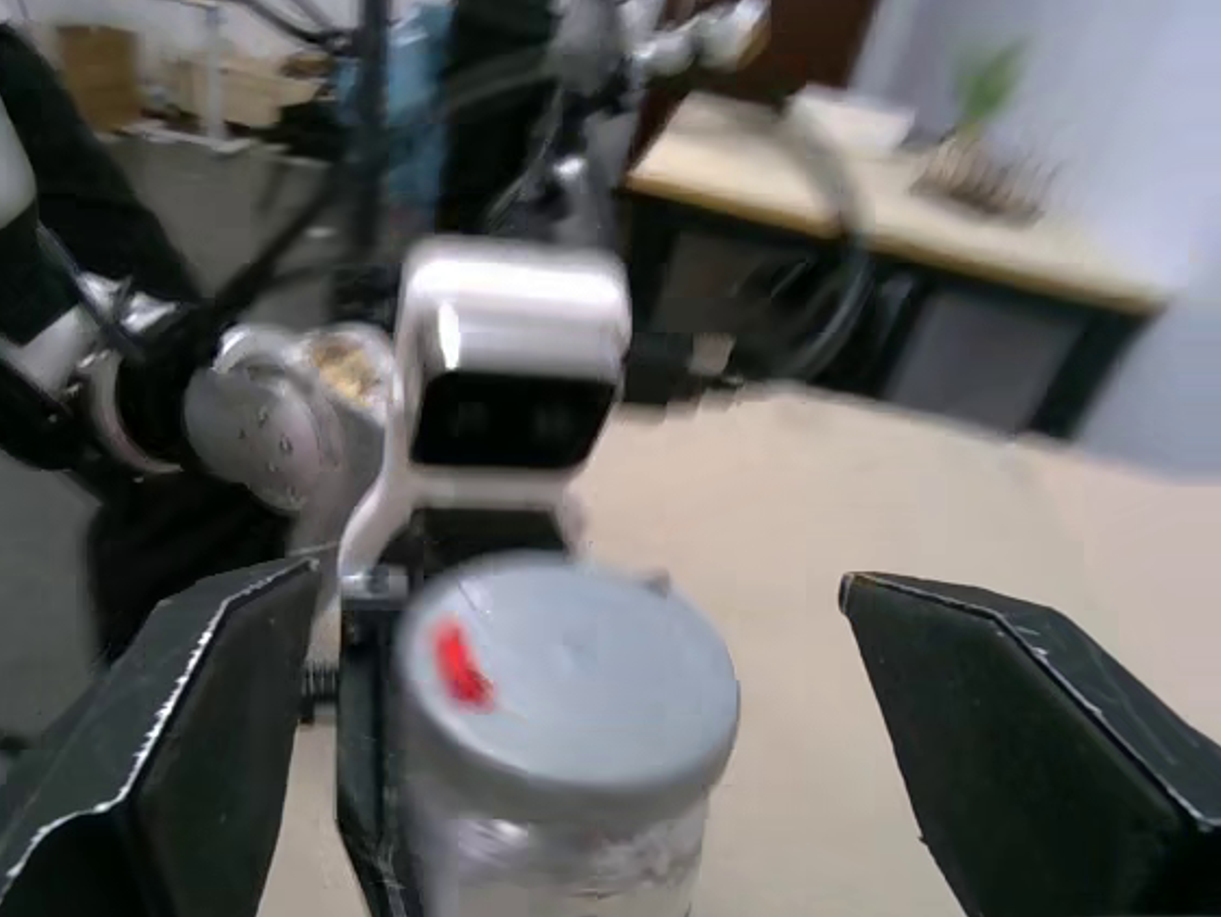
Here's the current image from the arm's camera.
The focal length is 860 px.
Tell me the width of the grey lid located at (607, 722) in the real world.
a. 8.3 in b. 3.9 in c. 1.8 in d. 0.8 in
c. 1.8 in
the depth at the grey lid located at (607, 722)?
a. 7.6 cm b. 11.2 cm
b. 11.2 cm
